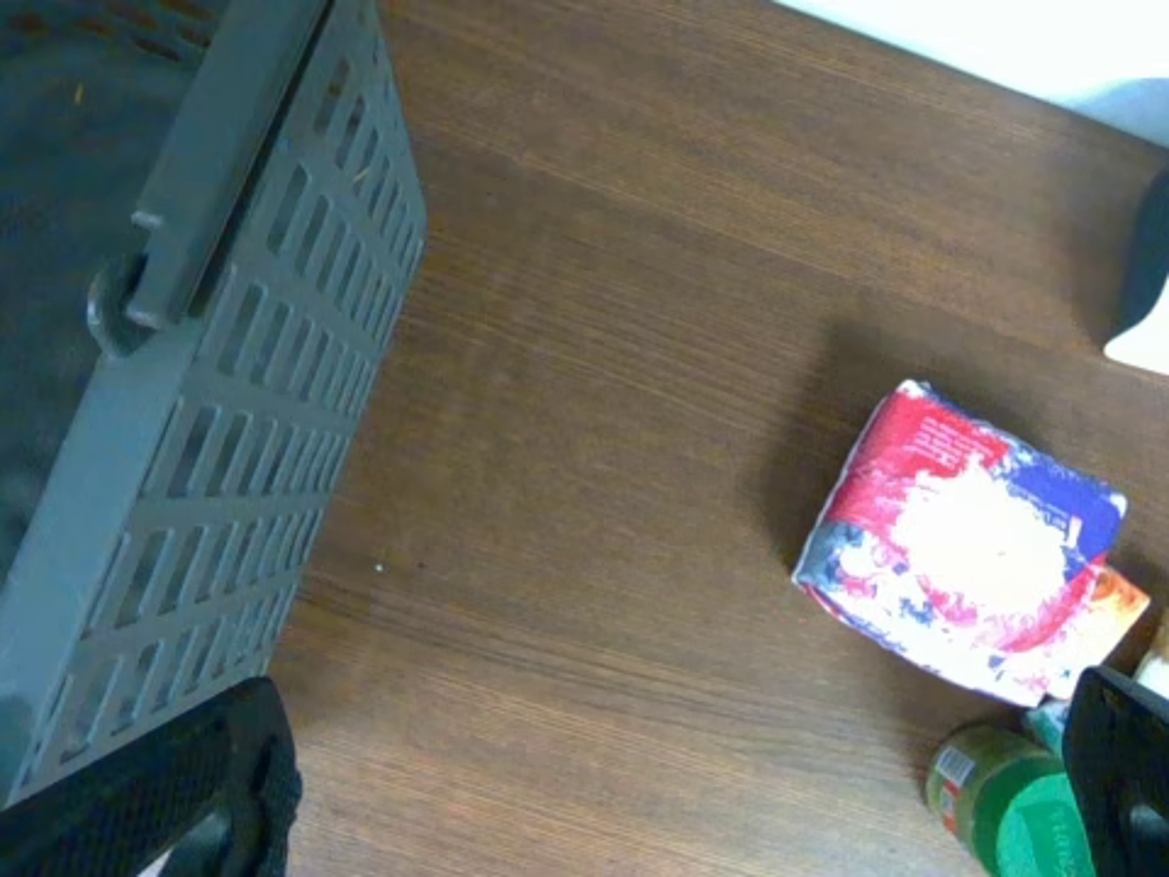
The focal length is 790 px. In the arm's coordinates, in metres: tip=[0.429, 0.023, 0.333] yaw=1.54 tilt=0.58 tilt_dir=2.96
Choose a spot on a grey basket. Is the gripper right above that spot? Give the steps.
Grey basket: at (164, 191)
Where the gripper would land: (619, 572)
Gap right in the picture ≈ -0.111 m
Gap up in the picture ≈ 0.098 m
Picture right, in the arm's axes = (cos(yaw), sin(yaw)) = (cos(1.54), sin(1.54)) = (0.031, 1.000)
Picture up, in the arm's axes = (-sin(yaw), cos(yaw)) = (-1.000, 0.031)
Move = gap right * picture right + gap up * picture up = -0.111 * (0.031, 1.000) + 0.098 * (-1.000, 0.031) = (-0.101, -0.108) m
Goal = tip + move = (0.429, 0.023) + (-0.101, -0.108) = (0.328, -0.085) m
Length of the move = sqrt((-0.101)^2 + (-0.108)^2) = 0.148 m
Lined up (within 0.02 m)? 0.148 >= 0.02, so no
